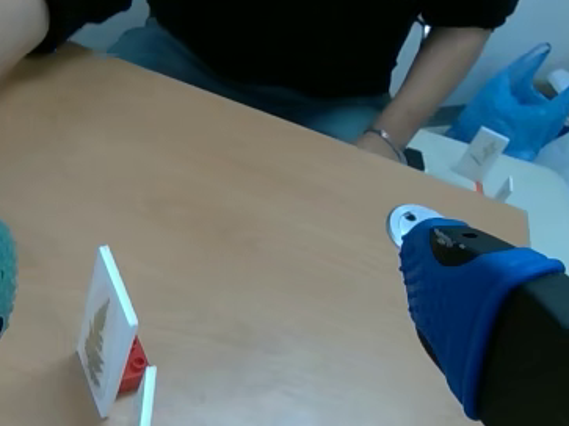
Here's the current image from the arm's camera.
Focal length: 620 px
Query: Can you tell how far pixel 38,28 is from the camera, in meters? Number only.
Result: 0.587
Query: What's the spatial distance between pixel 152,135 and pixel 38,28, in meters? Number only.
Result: 0.148
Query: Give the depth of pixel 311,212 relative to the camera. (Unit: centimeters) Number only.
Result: 61.1
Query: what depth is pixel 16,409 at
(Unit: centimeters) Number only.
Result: 39.4
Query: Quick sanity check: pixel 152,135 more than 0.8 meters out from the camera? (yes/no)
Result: No.
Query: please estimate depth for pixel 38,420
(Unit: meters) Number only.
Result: 0.393
